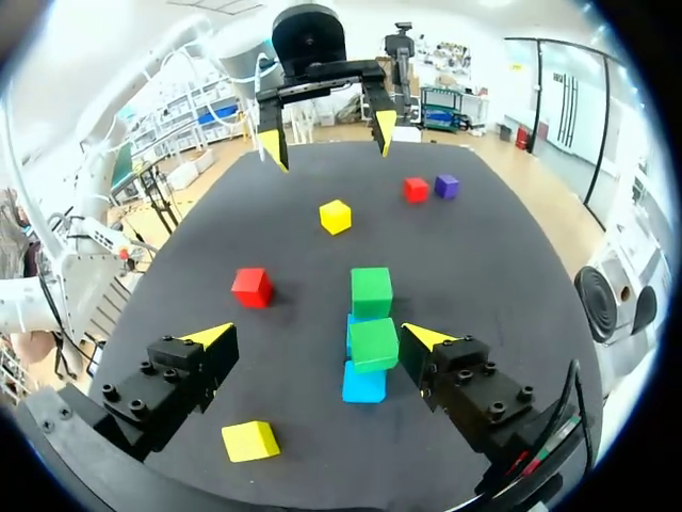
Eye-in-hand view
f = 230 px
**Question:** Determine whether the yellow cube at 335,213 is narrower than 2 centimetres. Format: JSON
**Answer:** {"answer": false}

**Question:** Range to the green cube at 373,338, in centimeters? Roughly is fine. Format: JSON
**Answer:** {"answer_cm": 13}

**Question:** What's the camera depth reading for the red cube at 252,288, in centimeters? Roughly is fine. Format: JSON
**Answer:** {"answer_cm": 21}

